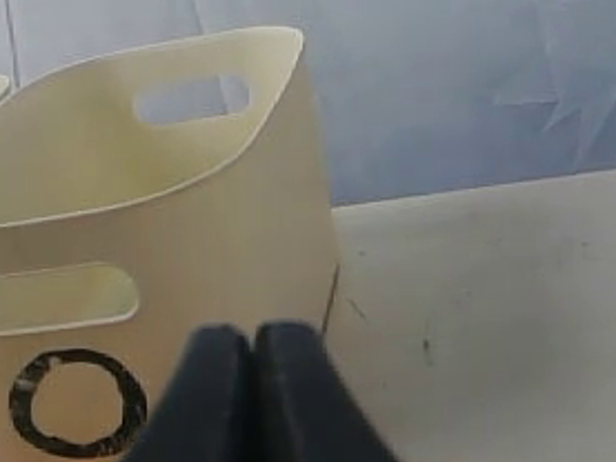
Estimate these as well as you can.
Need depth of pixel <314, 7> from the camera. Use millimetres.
approximately 808 mm
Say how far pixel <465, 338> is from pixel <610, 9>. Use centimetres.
approximately 31.5 cm
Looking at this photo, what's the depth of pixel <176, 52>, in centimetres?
approximately 65.8 cm
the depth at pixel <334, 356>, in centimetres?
approximately 57.7 cm
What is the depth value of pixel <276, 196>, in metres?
approximately 0.504 m
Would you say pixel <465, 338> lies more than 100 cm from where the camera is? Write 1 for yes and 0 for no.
0
